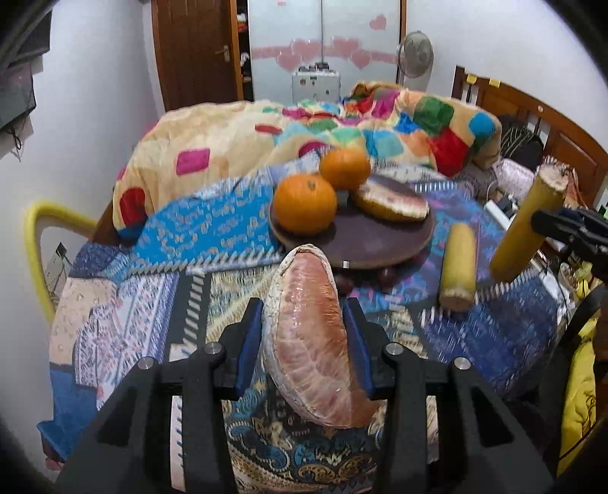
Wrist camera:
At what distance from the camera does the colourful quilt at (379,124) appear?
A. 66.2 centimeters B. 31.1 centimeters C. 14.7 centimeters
A
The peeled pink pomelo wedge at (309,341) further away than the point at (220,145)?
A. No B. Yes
A
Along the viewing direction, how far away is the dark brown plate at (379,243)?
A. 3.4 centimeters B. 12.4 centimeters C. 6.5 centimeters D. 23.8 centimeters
D
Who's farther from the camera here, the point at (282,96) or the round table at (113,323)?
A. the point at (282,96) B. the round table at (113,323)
A
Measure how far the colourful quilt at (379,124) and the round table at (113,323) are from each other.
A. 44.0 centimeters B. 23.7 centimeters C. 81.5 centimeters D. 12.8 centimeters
C
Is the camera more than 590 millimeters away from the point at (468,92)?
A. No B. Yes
B
